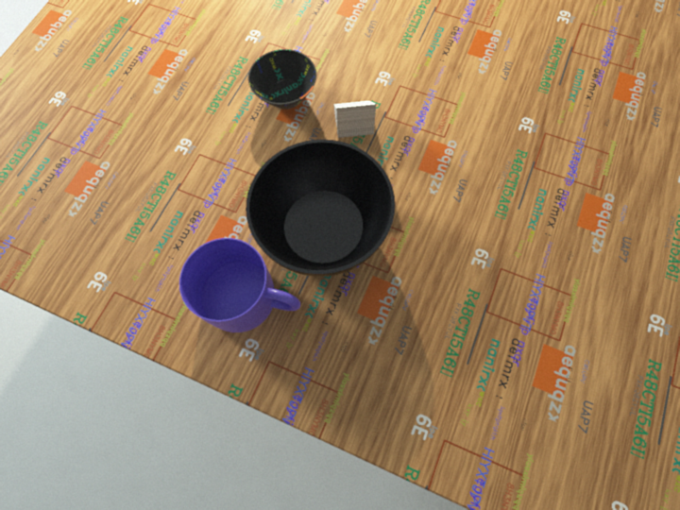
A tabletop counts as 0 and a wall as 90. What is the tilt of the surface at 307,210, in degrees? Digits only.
0
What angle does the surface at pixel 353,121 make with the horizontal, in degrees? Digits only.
90
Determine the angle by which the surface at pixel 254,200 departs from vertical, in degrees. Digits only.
13
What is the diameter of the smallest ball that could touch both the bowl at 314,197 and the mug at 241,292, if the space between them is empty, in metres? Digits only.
0.005
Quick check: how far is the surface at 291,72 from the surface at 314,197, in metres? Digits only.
0.190
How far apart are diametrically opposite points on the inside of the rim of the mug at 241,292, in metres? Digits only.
0.085
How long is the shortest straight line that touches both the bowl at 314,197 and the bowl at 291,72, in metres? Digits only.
0.083
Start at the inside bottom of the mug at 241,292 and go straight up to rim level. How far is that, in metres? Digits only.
0.064
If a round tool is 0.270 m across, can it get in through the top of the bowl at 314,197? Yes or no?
no
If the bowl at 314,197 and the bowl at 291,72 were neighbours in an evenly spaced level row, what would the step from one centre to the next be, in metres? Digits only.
0.203
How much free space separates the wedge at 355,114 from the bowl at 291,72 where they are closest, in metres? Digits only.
0.035
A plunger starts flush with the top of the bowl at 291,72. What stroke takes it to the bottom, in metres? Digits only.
0.033
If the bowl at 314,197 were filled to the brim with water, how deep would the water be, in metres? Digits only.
0.061
